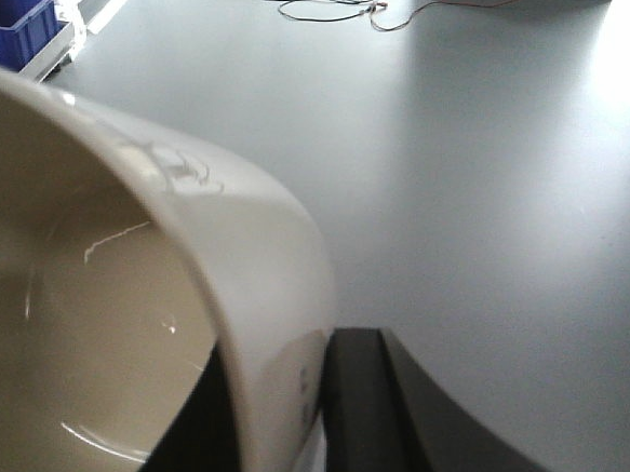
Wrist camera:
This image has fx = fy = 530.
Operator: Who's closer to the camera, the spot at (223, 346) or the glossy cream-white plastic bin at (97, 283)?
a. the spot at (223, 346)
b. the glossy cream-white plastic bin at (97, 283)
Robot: a
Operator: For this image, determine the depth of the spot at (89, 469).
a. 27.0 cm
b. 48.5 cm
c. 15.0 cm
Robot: c
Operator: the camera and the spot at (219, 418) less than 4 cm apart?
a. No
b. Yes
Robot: a
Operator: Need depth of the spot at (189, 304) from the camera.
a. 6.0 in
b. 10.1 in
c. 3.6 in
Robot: a
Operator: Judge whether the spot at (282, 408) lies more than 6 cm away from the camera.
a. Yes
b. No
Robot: a
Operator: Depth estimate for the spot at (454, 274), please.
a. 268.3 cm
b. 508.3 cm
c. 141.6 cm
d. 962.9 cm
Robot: c
